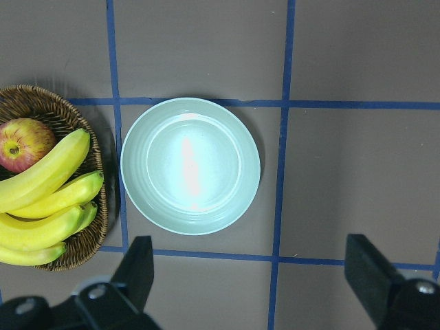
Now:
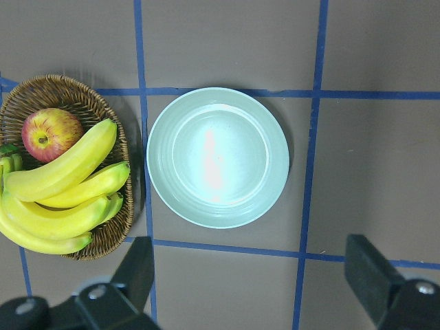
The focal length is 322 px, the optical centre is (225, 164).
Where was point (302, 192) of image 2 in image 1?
[273, 197]
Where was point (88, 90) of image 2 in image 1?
[60, 100]
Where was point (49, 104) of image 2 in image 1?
[21, 114]
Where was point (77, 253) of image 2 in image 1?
[50, 264]
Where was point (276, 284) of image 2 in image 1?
[250, 289]
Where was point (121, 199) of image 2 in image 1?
[95, 208]
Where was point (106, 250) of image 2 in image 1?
[80, 260]
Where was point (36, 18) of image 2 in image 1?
[6, 27]
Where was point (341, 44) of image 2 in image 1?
[307, 56]
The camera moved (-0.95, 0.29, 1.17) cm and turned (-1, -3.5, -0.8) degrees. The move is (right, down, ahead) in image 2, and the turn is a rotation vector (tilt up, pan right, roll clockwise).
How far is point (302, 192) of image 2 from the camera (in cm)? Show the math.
In image 1: (273, 197)
Lens distortion: small
Without the rotation = (273, 197) rotated by (1, 3.5, 0.8) degrees = (293, 192)
Parallax in x = 293 − 302 = -9 px, too small to triangulate
Depth by eye ≈ 45.7 cm
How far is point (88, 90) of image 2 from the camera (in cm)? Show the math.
In image 1: (60, 100)
Lens distortion: small
Without the rotation = (60, 100) rotated by (1, 3.5, 0.8) degrees = (84, 94)
Parallax in x = 84 − 88 = -4 px, too small to triangulate
Depth by eye ≈ 42.8 cm
